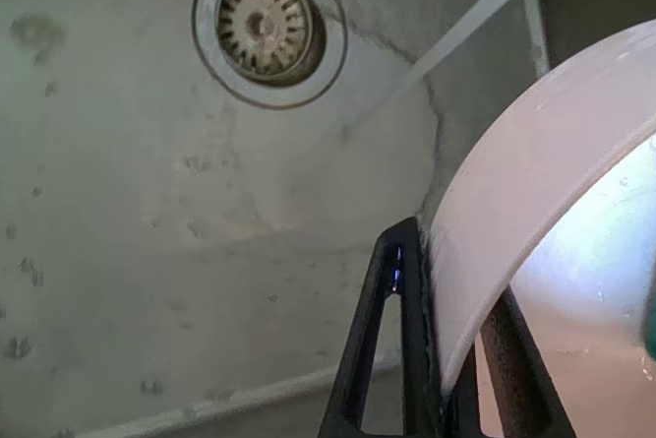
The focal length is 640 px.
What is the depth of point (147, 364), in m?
0.453
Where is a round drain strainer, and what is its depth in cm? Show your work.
Pixel: (269, 32)
Endpoints: (194, 29), (344, 29)
Span in pixels = 344 - 194 = 150 px
Actual span: about 11.7 cm
Distance from the camera = focal length * actual span / span in pixels = 640 * 11.7 / 150 = 49.9 cm
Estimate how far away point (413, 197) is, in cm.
53.3
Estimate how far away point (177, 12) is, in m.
0.460
